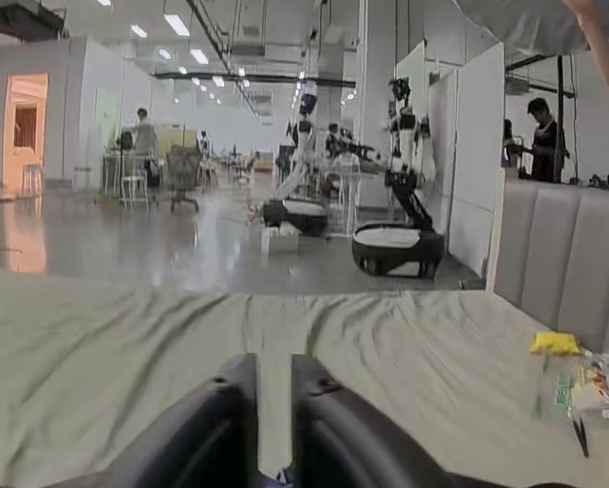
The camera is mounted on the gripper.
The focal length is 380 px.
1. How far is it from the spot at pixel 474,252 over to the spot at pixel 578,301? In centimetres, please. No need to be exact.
225 cm
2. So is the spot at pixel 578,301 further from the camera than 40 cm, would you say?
yes
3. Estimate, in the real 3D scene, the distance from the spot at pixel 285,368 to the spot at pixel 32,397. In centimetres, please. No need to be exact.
44 cm
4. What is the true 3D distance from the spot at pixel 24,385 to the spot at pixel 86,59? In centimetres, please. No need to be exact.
738 cm
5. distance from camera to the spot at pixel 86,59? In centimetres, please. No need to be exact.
583 cm
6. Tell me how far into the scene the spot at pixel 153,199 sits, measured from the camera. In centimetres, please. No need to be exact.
565 cm
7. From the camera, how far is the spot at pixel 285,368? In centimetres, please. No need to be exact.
69 cm
